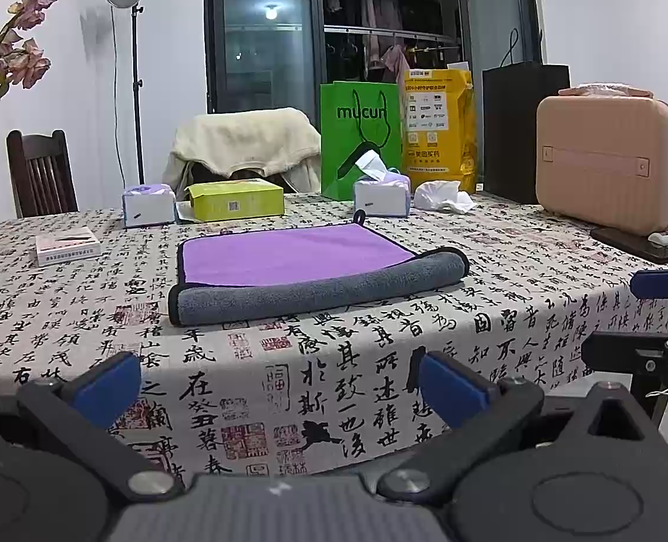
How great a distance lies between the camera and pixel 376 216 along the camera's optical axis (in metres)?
0.805

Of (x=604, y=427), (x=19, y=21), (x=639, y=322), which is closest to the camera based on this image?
(x=604, y=427)

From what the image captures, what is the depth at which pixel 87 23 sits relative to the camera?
1.607 m

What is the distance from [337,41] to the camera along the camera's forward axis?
3.072 metres

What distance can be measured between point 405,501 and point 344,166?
0.958m

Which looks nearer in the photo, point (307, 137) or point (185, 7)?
point (307, 137)

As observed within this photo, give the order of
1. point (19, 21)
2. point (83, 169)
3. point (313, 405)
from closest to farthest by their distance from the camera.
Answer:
point (313, 405)
point (19, 21)
point (83, 169)

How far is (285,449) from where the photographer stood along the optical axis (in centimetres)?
34.6

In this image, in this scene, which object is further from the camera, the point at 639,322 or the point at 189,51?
the point at 189,51

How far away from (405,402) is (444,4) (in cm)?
364.6

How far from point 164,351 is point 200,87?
2110 mm

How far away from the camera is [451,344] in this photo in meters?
0.370

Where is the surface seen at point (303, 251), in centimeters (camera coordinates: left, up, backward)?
(4.0, 2.6, -57.5)

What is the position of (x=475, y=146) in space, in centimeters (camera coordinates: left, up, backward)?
(-37.4, 31.5, -106.8)

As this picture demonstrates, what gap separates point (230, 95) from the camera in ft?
7.526

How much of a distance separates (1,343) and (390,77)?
3.363 metres

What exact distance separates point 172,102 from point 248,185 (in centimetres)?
150.6

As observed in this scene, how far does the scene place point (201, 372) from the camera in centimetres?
30.7

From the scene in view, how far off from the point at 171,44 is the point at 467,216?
1913mm

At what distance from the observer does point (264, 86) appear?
2.346m

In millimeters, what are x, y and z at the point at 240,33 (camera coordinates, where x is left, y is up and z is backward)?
(501, 1349, -2194)

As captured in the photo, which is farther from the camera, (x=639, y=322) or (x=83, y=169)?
(x=83, y=169)

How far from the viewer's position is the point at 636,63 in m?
2.936
